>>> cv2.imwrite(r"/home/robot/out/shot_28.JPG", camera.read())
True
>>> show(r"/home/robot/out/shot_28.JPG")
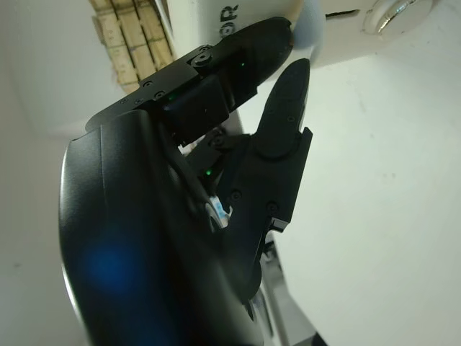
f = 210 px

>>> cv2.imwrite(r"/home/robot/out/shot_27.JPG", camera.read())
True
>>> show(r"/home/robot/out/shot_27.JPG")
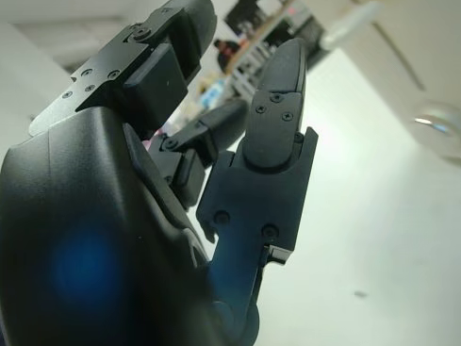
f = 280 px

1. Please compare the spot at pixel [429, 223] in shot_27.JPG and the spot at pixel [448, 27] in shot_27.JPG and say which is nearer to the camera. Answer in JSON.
{"result": "spot at pixel [448, 27] in shot_27.JPG"}
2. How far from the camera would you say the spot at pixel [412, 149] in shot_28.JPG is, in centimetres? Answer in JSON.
{"result_cm": 18.4}
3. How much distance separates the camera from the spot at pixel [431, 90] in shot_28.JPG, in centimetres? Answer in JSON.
{"result_cm": 15.4}
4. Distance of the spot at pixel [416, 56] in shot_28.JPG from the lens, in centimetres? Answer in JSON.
{"result_cm": 15.6}
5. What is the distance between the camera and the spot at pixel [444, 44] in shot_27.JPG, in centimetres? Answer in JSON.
{"result_cm": 13.1}
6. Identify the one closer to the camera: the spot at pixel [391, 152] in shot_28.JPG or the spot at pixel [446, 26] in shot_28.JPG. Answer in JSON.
{"result": "spot at pixel [446, 26] in shot_28.JPG"}
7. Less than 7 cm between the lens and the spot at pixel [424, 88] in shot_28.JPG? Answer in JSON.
{"result": false}
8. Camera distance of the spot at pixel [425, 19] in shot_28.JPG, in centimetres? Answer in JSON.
{"result_cm": 14.1}
